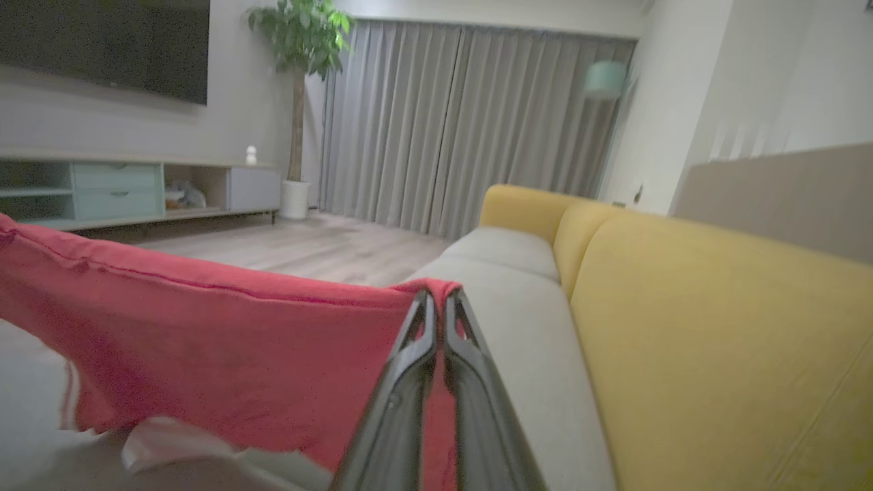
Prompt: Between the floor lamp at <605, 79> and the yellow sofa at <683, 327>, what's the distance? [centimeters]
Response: About 269.1 cm.

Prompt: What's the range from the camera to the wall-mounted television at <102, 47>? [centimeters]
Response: About 168.8 cm.

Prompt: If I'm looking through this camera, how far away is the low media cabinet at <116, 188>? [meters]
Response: About 1.751 m.

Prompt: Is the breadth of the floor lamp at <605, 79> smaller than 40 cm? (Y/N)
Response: Y.

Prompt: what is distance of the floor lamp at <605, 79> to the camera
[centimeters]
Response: About 247.6 cm.

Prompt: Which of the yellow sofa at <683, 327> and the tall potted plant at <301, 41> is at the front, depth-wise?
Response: The yellow sofa.

